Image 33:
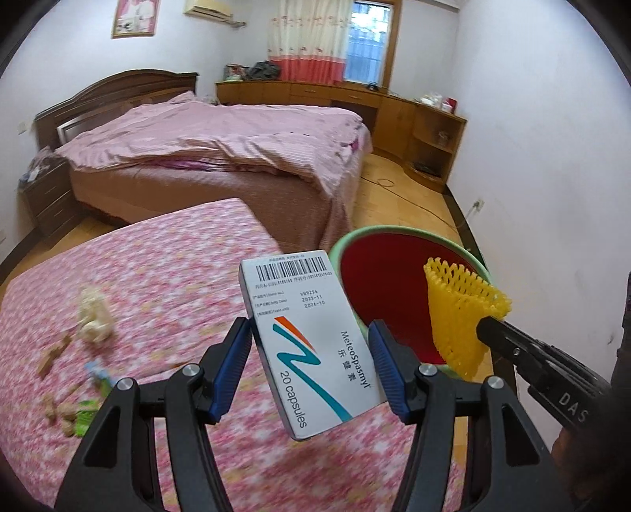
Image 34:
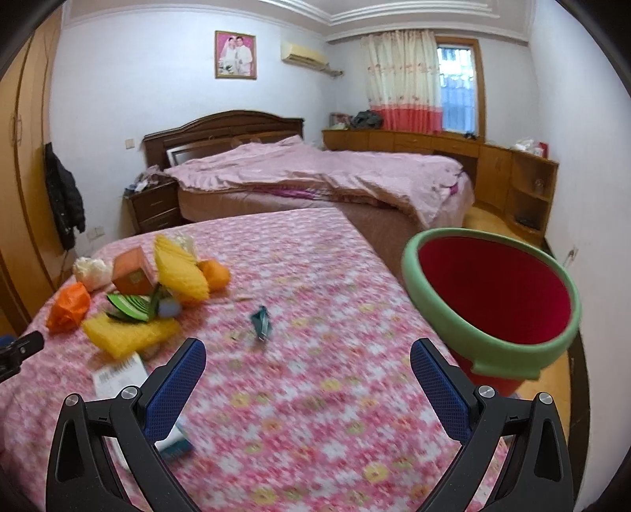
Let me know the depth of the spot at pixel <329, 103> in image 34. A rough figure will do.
About 11 feet
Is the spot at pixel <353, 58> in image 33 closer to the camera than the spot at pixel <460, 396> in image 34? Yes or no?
No
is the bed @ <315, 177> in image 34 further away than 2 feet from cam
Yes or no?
Yes
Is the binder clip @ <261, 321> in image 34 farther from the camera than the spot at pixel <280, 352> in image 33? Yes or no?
Yes
